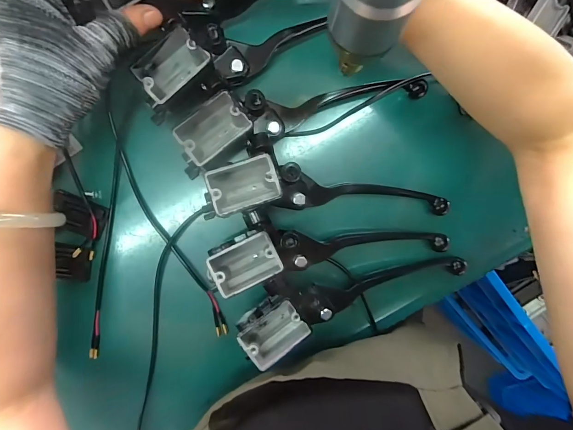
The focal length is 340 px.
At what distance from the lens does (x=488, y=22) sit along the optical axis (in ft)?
0.708

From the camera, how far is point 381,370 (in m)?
0.257

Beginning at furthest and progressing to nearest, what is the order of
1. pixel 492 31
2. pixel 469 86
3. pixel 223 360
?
pixel 223 360 > pixel 469 86 > pixel 492 31

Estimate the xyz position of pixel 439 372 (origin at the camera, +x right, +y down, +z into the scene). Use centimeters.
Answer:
(11.2, 11.5, 24.9)

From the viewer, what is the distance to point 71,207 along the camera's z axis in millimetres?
303

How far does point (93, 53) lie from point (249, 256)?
184 mm

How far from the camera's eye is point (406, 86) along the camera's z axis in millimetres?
303

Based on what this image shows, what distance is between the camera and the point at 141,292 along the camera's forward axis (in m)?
0.362

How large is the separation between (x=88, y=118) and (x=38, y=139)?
114 millimetres

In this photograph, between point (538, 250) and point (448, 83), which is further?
point (448, 83)

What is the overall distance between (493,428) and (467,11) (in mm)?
253

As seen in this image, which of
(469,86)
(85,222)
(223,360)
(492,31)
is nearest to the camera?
(492,31)

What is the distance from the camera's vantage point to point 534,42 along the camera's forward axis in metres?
0.210

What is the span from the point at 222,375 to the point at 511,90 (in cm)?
36.1

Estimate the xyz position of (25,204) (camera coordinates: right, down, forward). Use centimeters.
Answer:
(-17.7, -0.7, 23.0)

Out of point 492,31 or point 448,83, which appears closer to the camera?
point 492,31

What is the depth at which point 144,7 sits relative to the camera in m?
0.236

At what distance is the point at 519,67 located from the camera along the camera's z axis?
220mm

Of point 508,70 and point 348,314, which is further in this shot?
point 348,314

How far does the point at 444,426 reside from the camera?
0.209m

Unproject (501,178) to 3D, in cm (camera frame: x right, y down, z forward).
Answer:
(20.5, -3.5, 32.5)

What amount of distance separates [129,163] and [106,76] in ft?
0.310

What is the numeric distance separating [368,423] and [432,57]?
10.46 inches
